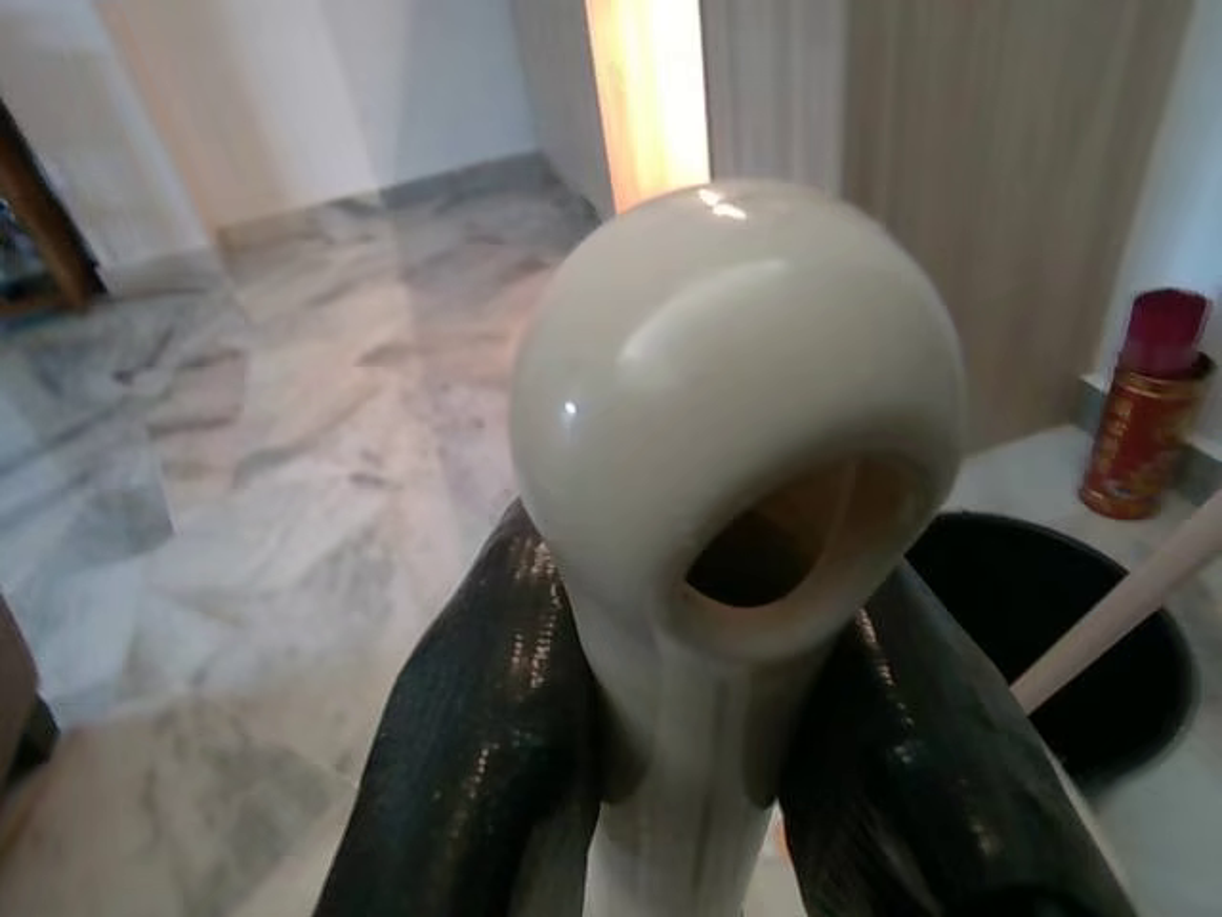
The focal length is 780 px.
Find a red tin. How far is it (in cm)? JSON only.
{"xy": [1142, 404], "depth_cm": 97.8}
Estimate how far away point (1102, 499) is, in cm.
108.1
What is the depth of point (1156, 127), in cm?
99.4
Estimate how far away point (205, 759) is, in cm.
99.9
